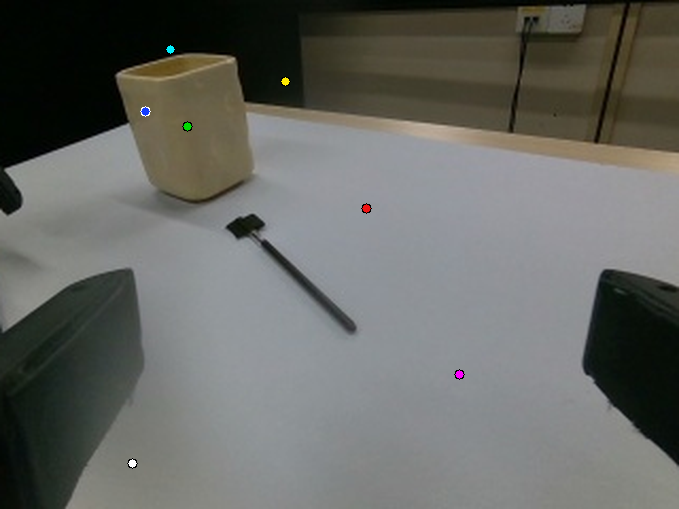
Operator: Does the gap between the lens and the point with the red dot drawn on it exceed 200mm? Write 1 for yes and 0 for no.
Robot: 1
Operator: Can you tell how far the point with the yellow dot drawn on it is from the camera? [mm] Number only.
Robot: 1402
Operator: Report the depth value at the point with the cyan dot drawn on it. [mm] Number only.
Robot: 1036
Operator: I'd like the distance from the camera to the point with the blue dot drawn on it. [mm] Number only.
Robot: 367
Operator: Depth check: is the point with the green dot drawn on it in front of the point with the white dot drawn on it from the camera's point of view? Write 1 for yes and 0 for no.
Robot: 0
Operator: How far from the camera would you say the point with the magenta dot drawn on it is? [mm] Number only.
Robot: 223
